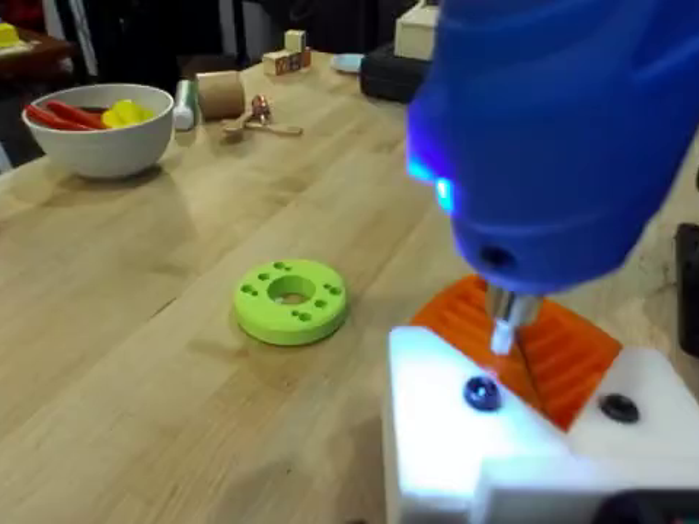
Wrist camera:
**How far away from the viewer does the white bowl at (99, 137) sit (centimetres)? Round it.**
53 cm

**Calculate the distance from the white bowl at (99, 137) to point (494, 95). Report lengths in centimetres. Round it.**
54 cm

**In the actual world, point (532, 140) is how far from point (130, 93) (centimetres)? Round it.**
66 cm

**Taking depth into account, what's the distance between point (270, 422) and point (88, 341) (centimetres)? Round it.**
16 cm

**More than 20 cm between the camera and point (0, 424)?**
yes

